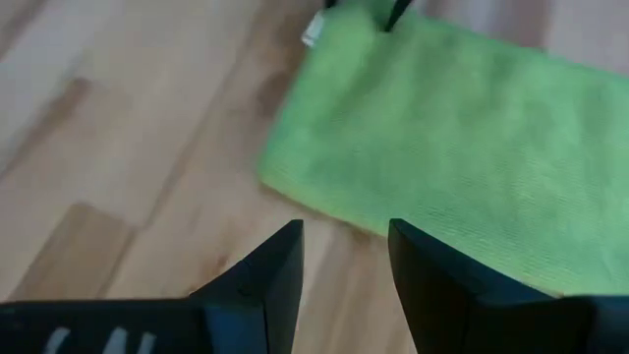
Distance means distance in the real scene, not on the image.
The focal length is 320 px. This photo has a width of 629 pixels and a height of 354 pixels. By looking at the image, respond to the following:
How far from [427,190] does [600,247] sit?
0.326 ft

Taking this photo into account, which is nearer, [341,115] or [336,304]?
[336,304]

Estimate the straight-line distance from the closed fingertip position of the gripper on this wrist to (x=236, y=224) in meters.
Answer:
0.080

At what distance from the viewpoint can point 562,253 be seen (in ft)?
0.564

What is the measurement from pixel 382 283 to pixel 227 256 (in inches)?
3.17

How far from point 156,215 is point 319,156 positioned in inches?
3.65

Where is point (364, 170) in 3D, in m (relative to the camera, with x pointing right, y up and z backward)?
(0.025, 0.004, -0.180)

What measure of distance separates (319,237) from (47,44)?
205 mm

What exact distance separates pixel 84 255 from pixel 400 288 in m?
0.157

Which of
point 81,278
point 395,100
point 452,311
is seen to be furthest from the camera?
point 395,100

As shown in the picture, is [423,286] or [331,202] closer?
[423,286]

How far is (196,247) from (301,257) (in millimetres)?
91

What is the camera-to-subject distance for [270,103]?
190 mm

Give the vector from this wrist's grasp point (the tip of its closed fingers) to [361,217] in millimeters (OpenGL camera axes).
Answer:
(12, -3, -63)

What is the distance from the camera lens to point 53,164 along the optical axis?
0.565 feet

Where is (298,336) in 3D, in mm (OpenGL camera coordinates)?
(-10, -76, -153)

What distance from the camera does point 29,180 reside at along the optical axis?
0.555 feet

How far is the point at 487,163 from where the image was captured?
0.186 meters

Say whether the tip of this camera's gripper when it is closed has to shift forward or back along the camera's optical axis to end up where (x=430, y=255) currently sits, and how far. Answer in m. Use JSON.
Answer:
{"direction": "back", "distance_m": 0.033}

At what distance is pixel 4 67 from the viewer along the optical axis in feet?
0.619

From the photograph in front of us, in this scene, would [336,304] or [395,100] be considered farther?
[395,100]

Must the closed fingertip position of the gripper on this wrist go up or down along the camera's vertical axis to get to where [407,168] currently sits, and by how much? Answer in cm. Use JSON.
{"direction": "up", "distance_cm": 2.4}

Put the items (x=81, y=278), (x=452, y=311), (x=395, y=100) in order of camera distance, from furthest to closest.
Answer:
(x=395, y=100) → (x=81, y=278) → (x=452, y=311)

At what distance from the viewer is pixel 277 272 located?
6.8 cm

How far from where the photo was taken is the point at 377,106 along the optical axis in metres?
0.193

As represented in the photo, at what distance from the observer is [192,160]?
17.7 cm

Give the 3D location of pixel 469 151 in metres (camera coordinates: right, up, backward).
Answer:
(0.088, 0.016, -0.187)
